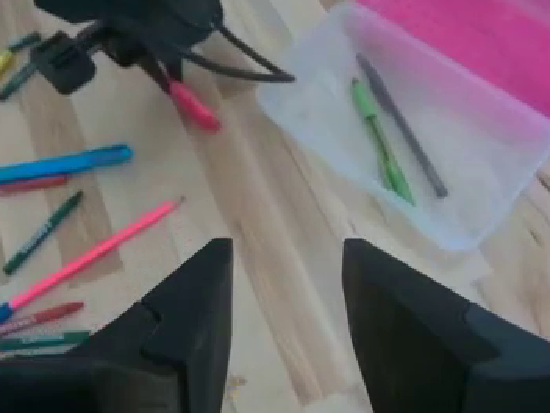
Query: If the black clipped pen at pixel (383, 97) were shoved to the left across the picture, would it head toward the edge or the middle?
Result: The middle
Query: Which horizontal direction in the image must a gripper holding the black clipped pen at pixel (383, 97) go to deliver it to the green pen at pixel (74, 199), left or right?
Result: Left
